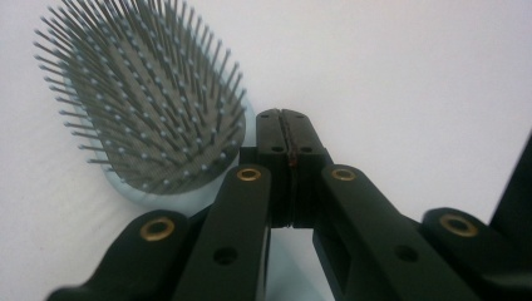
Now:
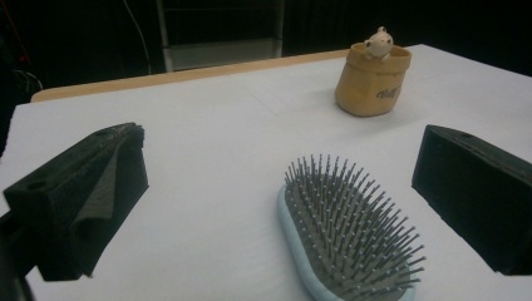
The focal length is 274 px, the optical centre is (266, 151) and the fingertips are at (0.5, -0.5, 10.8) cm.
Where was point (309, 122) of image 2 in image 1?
out of view
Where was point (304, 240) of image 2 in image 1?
[98, 130]
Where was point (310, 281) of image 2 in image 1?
[115, 182]
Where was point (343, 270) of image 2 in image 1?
[148, 157]
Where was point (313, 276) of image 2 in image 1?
[115, 176]
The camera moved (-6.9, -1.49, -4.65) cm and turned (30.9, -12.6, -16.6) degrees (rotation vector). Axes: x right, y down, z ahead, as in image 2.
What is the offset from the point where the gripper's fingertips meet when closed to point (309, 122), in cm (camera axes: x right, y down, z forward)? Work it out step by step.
In image 1: out of view, so can't triangulate
Estimated depth ~ 33.7 cm
Right of the camera = (x - centre x) * depth / focal length = (309 - 266) * 33.7 / 274 = 5.3 cm
Down from the camera = (y - centre y) * depth / focal length = (122 - 151) * 33.7 / 274 = -3.6 cm
From the fingertips = (right, down, depth) - fingertips = (5.3, -3.6, 33.7) - (0.5, -0.5, 10.8) = (4.8, -3.1, 22.9) cm
Between the fingers? no
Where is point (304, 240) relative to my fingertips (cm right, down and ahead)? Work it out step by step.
In image 1: (98, 130)
Lens distortion: small
With the camera's turn undone = (98, 130) rotated by (-30.9, 12.6, 16.6) degrees = (156, 240)
Shift in x = 156 - 304 = -148 px
Pixels from centre = 156 - 266 = -110 px
Depth = (focal length * move right - pixels from centre * move ahead) / shift = (274 * (-6.9) - (-110) * (-4.65)) / (-148) = (-1890.6 - 511.5) / (-148) = -2402.1 / (-148) = 16.2 cm
Right of the camera = (x - centre x) * depth / focal length = (304 - 266) * 16.2 / 274 = 2.2 cm
Down from the camera = (y - centre y) * depth / focal length = (240 - 151) * 16.2 / 274 = 5.3 cm
From the fingertips = (right, down, depth) - fingertips = (2.2, 5.3, 16.2) - (0.5, -0.5, 10.8) = (1.7, 5.8, 5.4) cm
Between the fingers? no
